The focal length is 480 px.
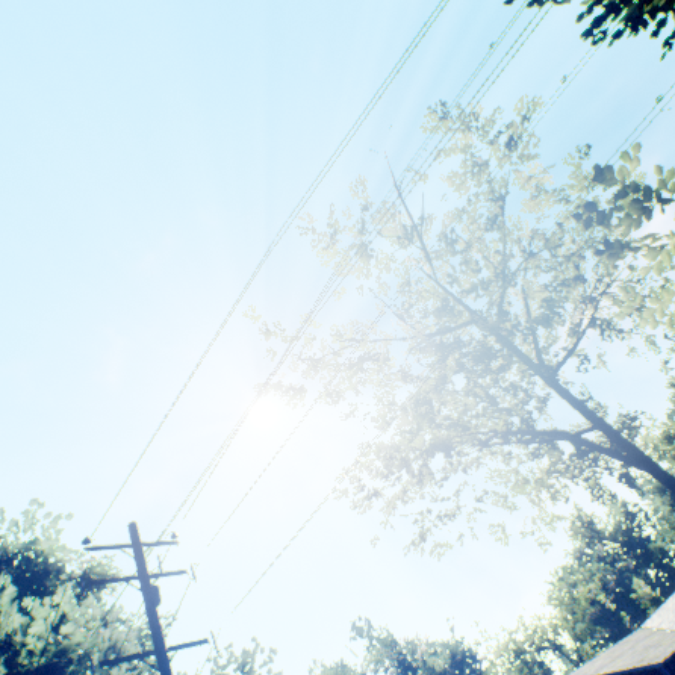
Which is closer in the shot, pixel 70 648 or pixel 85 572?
pixel 70 648

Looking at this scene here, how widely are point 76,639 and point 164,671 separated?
35.5ft

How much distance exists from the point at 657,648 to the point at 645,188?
96.7 ft

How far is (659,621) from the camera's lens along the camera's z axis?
27.5m

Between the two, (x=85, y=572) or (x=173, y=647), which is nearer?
(x=173, y=647)

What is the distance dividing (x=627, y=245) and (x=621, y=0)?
135cm

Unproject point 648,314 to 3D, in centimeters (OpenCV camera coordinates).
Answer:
(168, -12, 251)

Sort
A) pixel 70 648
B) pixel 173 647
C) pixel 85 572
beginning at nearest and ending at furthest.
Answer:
1. pixel 173 647
2. pixel 70 648
3. pixel 85 572

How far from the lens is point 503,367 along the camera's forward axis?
1965 cm

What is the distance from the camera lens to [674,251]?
7.89ft

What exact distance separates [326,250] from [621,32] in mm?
15277

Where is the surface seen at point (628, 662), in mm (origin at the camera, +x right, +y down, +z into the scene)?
(14268, 15902, 21866)

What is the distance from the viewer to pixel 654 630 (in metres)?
26.9

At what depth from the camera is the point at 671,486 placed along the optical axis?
53.4 ft

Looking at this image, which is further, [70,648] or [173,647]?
[70,648]

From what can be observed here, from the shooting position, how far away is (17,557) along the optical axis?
81.9ft

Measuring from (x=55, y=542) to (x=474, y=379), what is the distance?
24867 mm

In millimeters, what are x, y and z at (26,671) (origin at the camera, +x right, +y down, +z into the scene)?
(-10619, 11562, 16656)

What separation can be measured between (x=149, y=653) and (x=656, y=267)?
10.6m

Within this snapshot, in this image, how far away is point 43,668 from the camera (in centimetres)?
1611

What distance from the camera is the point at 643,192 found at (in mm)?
2434

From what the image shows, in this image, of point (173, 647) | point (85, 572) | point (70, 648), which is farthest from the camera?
point (85, 572)

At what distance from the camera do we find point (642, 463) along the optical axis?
17.0 meters
